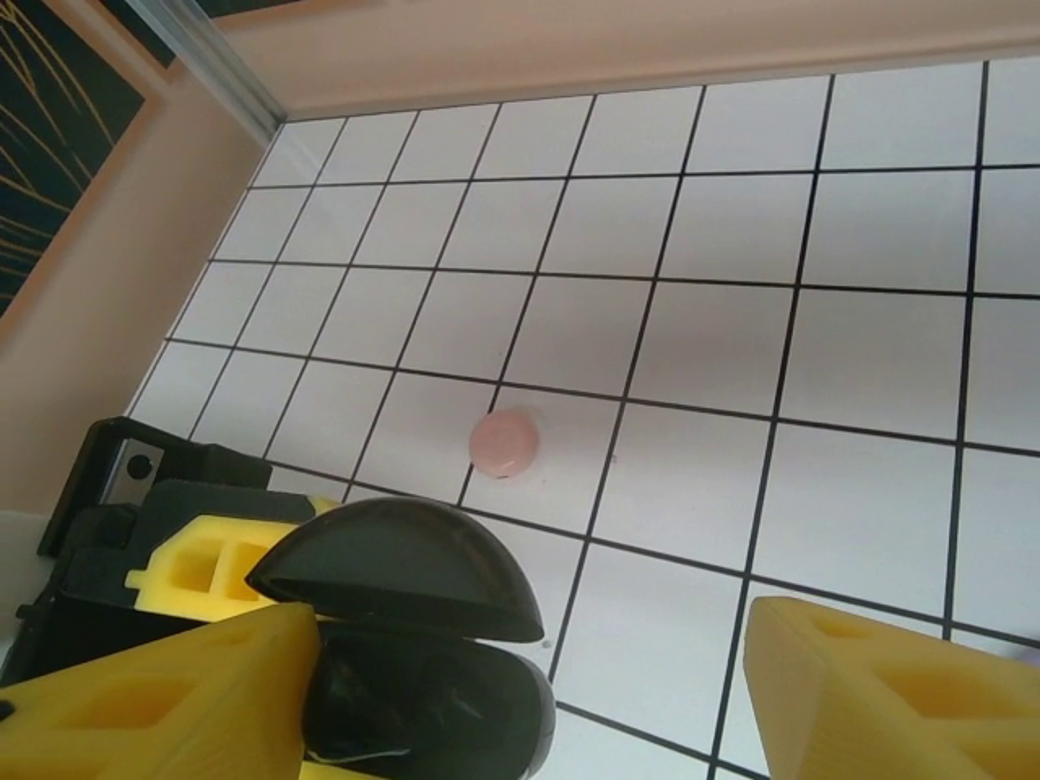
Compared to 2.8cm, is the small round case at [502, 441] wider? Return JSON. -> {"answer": true}
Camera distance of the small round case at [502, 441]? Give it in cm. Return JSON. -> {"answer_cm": 45.4}
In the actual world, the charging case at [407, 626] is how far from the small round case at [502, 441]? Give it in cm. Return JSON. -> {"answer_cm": 35.6}
